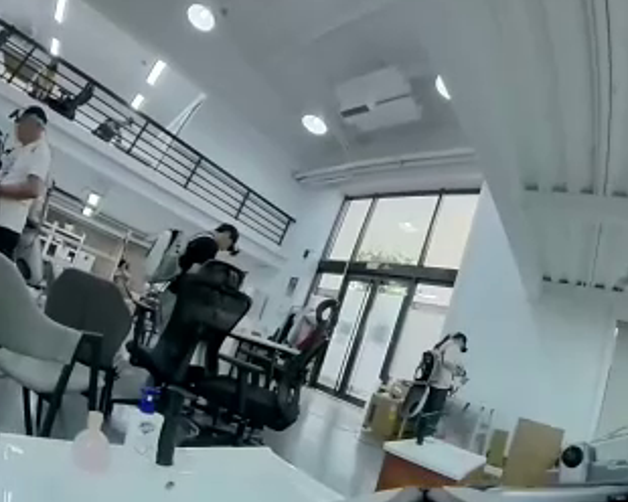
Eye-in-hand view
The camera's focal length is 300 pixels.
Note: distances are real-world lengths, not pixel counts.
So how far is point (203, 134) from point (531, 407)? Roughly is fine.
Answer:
746 cm
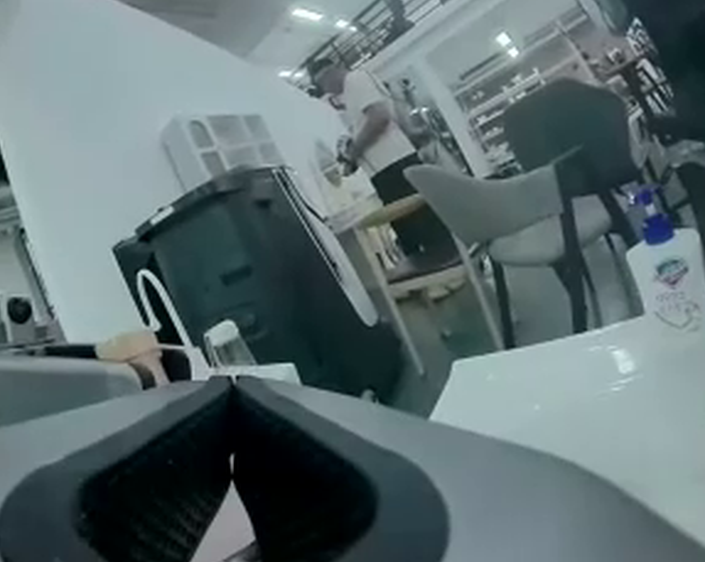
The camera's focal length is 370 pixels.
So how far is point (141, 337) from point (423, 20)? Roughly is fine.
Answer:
608 cm
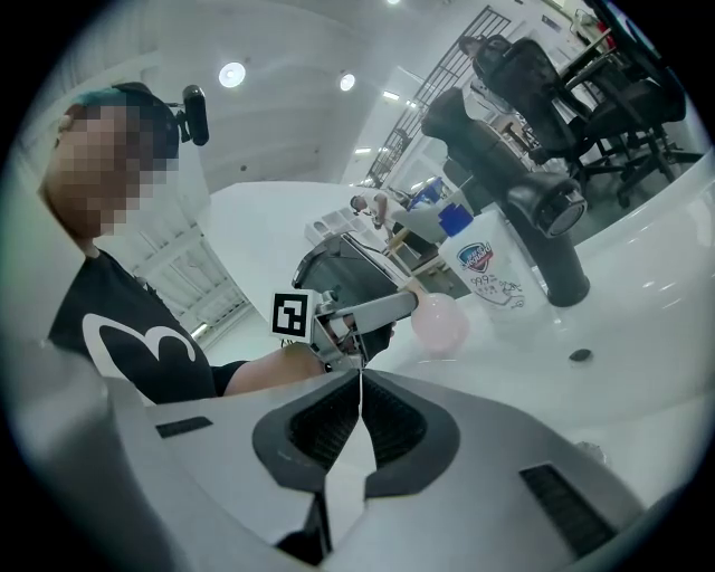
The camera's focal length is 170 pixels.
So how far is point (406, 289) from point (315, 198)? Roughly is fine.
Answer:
349 cm
